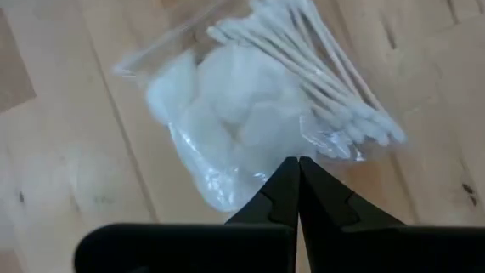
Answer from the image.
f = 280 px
tool-frame planar TCP move to the packet located at (288, 147) = 0.3cm left; 0.3cm up
tool tip to the packet located at (288, 147) along axis = 1.2cm
